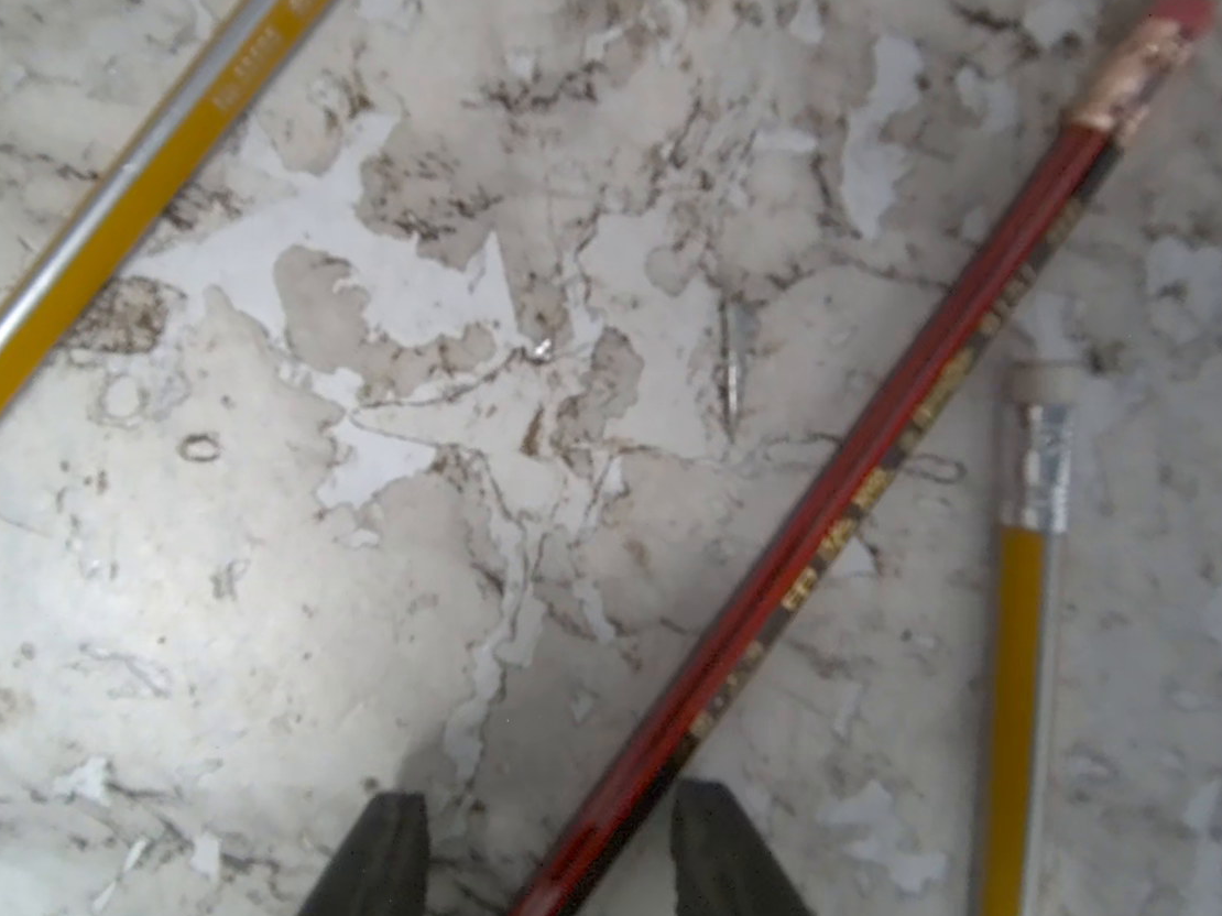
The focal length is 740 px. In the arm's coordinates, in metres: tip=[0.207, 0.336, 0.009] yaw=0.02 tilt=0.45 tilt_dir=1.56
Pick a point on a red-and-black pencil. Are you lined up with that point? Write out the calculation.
Red-and-black pencil: pixel (898, 445)
Spot straight below the gripper: (535, 822)
Gap right in the picture ≈ 0.045 m
Gap up in the picture ≈ 0.048 m
Picture right, in the arm's axes = (cos(yaw), sin(yaw)) = (cos(0.02), sin(0.02)) = (1.000, 0.020)
Picture up, in the arm's axes = (-sin(yaw), cos(yaw)) = (-0.020, 1.000)
Move = gap right × picture right + gap up × picture up = 0.045 × (1.000, 0.020) + 0.048 × (-0.020, 1.000) = (0.044, 0.049) m
New position = tip + move = (0.207, 0.336) + (0.044, 0.049) = (0.251, 0.385) m
Length of the move = √(0.044² + 0.049²) = 0.066 m
Lined up (within 0.02 m)? 0.066 ≥ 0.02, so no
